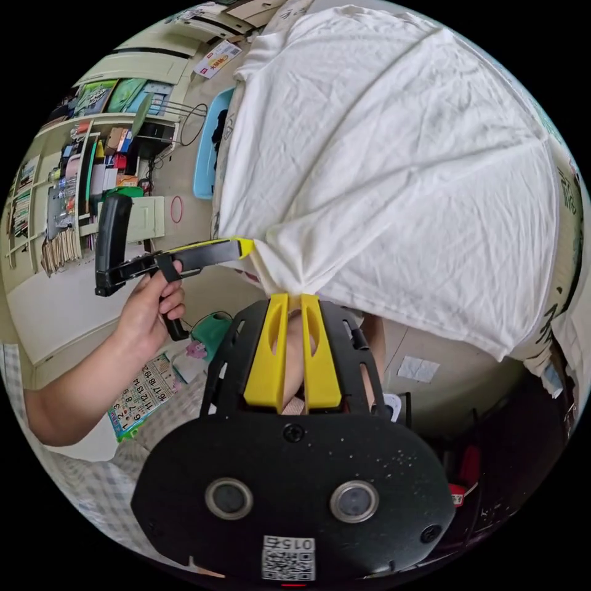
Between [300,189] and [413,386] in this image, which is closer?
[300,189]

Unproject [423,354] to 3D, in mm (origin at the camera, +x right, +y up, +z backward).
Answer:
(677, -288, -766)

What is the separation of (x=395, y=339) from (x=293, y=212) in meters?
0.852

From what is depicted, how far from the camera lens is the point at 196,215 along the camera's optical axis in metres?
1.196

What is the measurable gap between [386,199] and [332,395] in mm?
206

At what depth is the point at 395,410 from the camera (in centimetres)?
48.8

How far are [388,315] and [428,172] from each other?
0.196 m

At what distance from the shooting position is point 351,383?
6.5 centimetres

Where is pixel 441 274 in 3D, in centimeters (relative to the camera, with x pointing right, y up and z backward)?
(18.8, 3.4, -17.9)

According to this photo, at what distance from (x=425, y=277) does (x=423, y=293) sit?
0.88 inches

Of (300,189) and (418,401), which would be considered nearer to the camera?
(300,189)

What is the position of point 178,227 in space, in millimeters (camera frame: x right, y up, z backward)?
(-1164, 713, -1373)

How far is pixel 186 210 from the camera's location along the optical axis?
123.1cm

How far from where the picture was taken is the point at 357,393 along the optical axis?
6.1 centimetres

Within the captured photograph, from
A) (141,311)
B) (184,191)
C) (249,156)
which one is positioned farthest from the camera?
(184,191)

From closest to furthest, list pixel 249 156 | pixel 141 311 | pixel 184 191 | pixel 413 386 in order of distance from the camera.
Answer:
1. pixel 141 311
2. pixel 249 156
3. pixel 413 386
4. pixel 184 191

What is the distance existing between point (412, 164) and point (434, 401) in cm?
130.2

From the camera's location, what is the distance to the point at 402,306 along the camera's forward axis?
0.722 ft

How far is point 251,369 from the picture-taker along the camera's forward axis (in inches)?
2.79

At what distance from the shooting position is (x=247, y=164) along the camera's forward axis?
0.239 meters

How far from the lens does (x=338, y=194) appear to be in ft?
0.620

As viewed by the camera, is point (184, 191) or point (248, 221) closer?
point (248, 221)
